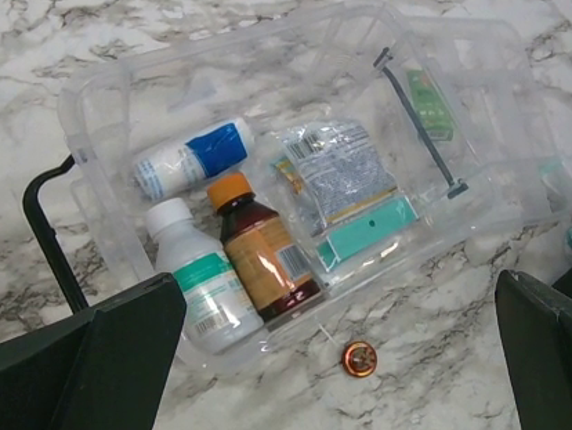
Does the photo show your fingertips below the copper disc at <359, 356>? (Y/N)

N.

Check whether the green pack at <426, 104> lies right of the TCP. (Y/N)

Y.

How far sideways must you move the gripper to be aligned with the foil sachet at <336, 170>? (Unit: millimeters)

Left 11 millimeters.

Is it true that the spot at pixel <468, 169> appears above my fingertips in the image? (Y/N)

Y.

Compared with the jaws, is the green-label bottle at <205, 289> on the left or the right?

Left.

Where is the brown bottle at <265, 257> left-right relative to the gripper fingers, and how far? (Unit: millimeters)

Left 55 millimeters.

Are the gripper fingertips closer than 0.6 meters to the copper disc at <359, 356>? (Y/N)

Y.

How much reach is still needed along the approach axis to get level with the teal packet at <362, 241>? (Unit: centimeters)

About 15.4 centimeters.

